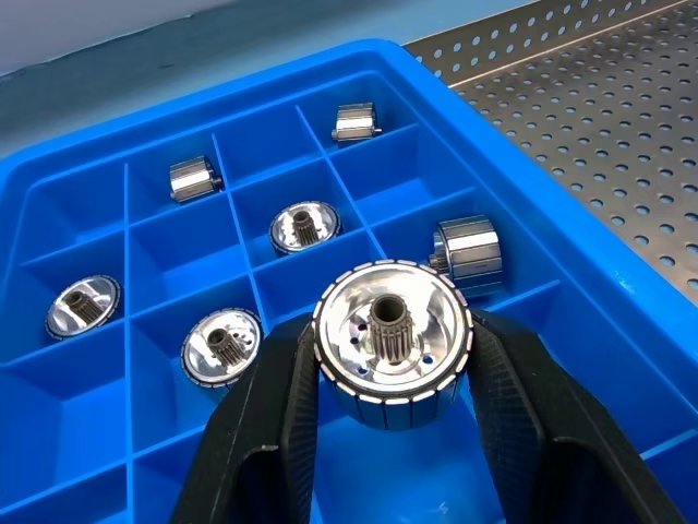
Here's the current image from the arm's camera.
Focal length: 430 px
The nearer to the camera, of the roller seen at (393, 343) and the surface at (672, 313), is the roller seen at (393, 343).
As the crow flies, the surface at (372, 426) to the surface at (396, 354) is 0.02 metres.
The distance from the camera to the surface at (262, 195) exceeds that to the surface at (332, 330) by 0.10 metres.
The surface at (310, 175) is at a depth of 0.21 metres.
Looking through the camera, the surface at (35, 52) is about 0.41 metres away.
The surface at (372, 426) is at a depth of 0.10 metres.
